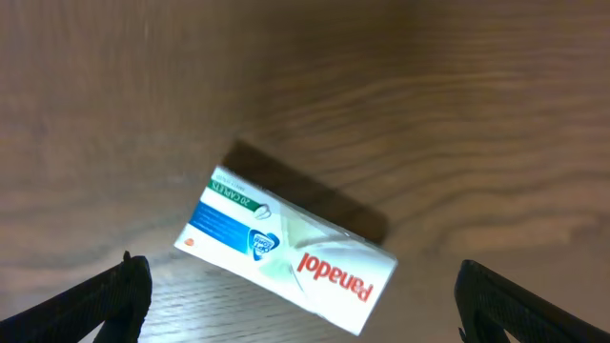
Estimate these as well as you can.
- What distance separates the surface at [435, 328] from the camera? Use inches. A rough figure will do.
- about 9 inches
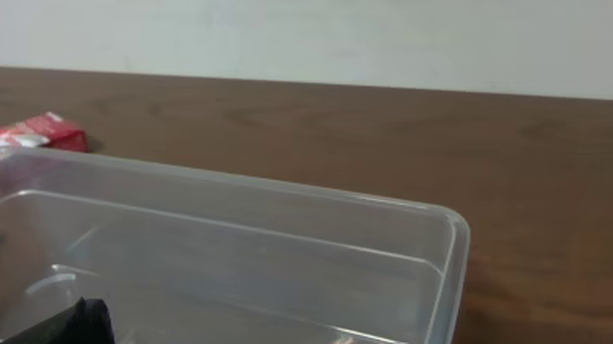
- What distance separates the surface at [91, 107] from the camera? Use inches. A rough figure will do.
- about 26 inches
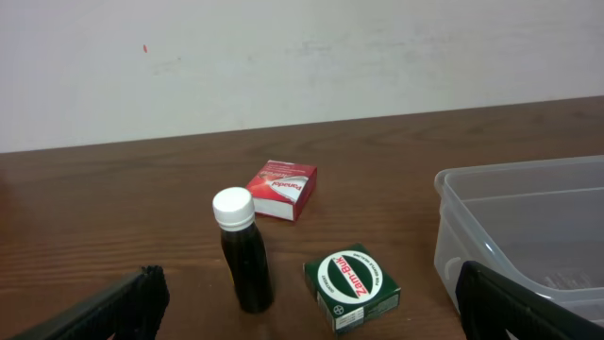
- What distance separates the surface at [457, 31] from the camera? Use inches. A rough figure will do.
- about 21 inches
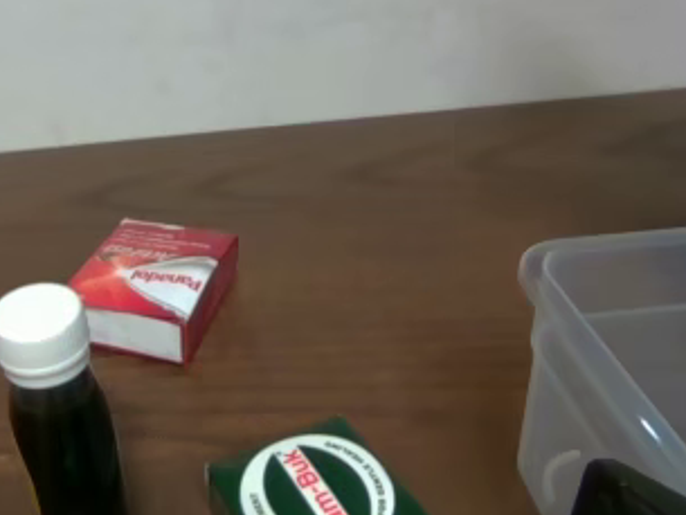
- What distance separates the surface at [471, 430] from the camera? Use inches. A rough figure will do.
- about 13 inches
